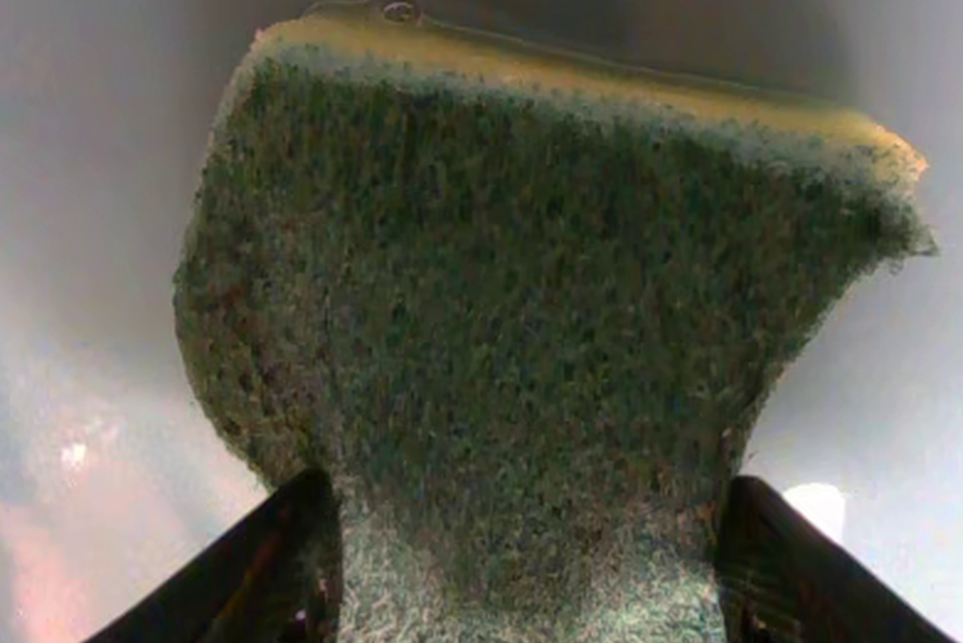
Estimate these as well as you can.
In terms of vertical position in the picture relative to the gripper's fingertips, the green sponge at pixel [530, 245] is further up.
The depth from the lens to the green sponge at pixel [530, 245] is 7.7 centimeters.
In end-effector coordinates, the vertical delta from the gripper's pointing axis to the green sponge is 3.7 centimeters up.
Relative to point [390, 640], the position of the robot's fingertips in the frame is higher.
